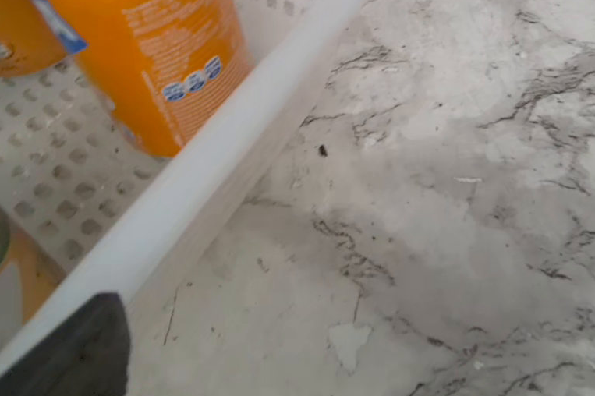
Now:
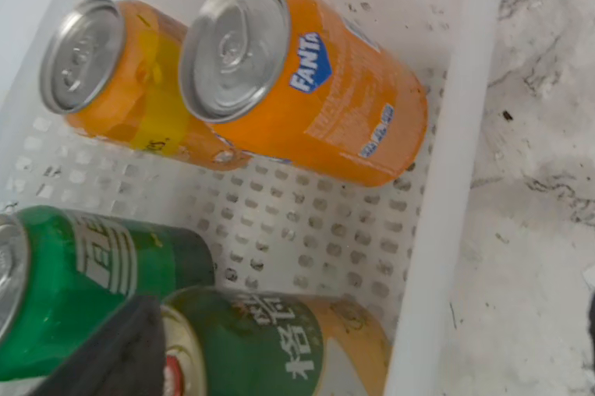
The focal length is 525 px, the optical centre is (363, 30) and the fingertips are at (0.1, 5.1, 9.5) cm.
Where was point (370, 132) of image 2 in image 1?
[185, 73]
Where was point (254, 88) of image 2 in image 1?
out of view
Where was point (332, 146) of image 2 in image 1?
[140, 56]
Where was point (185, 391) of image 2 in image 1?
out of view
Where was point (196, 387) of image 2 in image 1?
out of view
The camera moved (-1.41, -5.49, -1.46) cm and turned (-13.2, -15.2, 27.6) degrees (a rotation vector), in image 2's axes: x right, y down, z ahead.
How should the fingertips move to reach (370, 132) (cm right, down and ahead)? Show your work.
In image 1: (185, 73)
Lens distortion: small
Corrected for the turn = (185, 73) rotated by (13.2, 15.2, -27.6) degrees = (336, -2)
Disparity in y = -2 − 132 = -134 px
Pixels from centre = -2 − 30 = -32 px
Depth = (focal length × move down − pixels from centre × move ahead) ÷ disparity = (525 × (-5.49) − (-32) × (-1.46)) ÷ (-134) = (-2882.25 − 46.72) ÷ (-134) = -2928.97 ÷ (-134) = 21.9 cm
Right of the camera ≈ 0.3 cm
Down from the camera ≈ 4.0 cm
Offset = (right, down, depth) − fingertips = (0.3, 4.0, 21.9) − (0.1, 5.1, 9.5) = (0.2, -1.1, 12.4) cm
If I closed now, would that point be between the fingertips? no
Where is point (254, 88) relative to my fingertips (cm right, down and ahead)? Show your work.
In image 1: out of view, so can't triangulate
Depth ≈ 18.6 cm
Right of the camera ≈ -3.9 cm
Down from the camera ≈ 1.9 cm
Offset = (right, down, depth) − fingertips = (-3.9, 1.9, 18.6) − (0.1, 5.1, 9.5) = (-4.0, -3.2, 9.1) cm
If I closed now, would that point be between the fingertips? no
